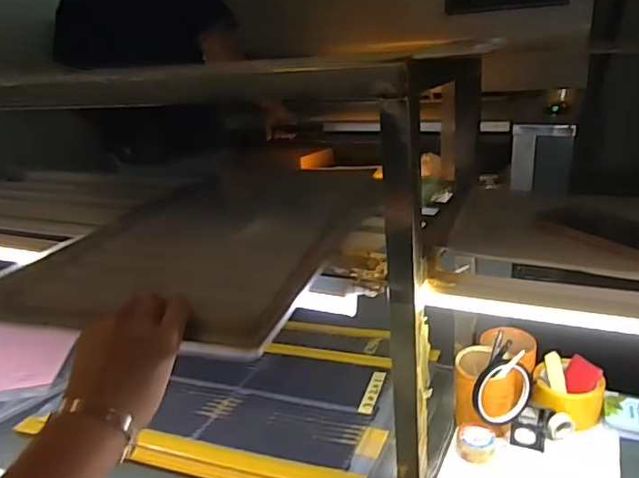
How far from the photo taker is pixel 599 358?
155.8 cm

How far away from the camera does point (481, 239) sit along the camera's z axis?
0.549 m

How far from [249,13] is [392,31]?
2.134 ft

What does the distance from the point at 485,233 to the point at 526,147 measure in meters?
1.102

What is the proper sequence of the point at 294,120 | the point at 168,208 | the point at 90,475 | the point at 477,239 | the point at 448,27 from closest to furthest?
the point at 90,475 < the point at 477,239 < the point at 168,208 < the point at 294,120 < the point at 448,27

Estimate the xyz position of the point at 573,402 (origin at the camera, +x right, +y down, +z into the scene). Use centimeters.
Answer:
(35.9, 23.1, 70.5)

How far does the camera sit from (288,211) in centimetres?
264.3

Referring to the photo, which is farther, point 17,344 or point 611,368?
point 611,368

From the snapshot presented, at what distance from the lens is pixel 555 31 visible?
2.115m

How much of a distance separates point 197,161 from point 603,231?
1.393m

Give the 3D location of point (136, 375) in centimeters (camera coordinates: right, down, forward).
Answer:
(-13.2, 10.0, 38.7)

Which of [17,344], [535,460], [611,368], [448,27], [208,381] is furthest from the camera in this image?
[448,27]

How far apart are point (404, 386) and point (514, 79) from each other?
83.16 inches

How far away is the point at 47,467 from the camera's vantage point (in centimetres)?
33.1

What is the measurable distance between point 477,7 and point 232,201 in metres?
1.328

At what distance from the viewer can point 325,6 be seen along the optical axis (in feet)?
8.222

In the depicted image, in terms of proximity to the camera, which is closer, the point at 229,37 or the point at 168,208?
the point at 168,208

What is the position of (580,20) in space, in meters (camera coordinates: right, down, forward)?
(1.035, -0.866, 2.045)

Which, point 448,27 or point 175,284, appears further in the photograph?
point 448,27

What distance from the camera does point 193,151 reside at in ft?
5.581

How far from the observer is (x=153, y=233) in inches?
30.44

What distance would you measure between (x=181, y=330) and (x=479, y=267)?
0.547m

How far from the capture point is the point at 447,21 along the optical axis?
2299 mm
